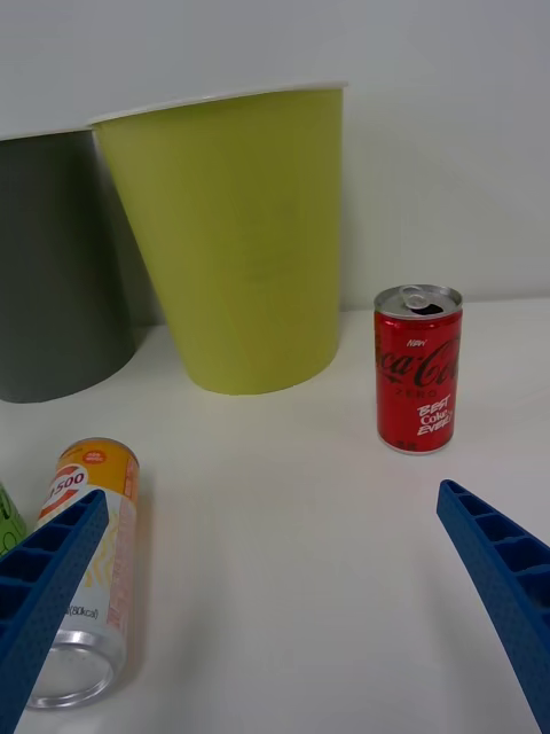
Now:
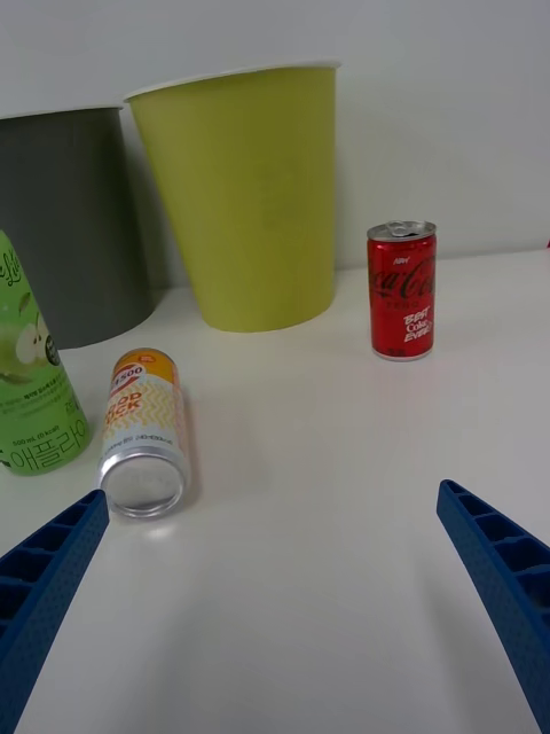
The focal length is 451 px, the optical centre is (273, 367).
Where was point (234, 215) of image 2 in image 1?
[215, 265]
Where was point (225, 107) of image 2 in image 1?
[201, 140]
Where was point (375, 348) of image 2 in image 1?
[381, 435]
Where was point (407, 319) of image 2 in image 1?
[422, 410]
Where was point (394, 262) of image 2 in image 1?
[408, 343]
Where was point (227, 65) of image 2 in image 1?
[220, 79]
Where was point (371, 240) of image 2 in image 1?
[379, 313]
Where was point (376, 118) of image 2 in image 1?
[392, 142]
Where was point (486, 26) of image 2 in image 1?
[528, 36]
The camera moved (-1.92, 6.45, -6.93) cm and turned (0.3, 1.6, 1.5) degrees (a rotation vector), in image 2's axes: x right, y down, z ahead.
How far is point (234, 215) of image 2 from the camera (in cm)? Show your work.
In image 1: (215, 265)
Lens distortion: small
Without the rotation = (215, 265) rotated by (-0.3, -1.6, -1.5) degrees = (200, 269)
Parallax in y = 269 − 215 = 54 px
Pixels from centre = 269 − 367 = -98 px
Depth = (focal length × move down − pixels from centre × move ahead) ÷ parallax = (451 × 6.45 − (-98) × (-6.93)) ÷ 54 = (2908.95 − 679.14) ÷ 54 = 2229.81 ÷ 54 = 41.3 cm
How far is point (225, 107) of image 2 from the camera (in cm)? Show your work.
In image 1: (201, 140)
Lens distortion: small
Without the rotation = (201, 140) rotated by (-0.3, -1.6, -1.5) degrees = (182, 144)
Parallax in x = 182 − 225 = -43 px
Pixels from centre = 182 − 273 = -91 px
Depth = (focal length × move right − pixels from centre × move ahead) ÷ parallax = (451 × (-1.92) − (-91) × (-6.93)) ÷ (-43) = (-865.92 − 630.63) ÷ (-43) = -1496.55 ÷ (-43) = 34.8 cm
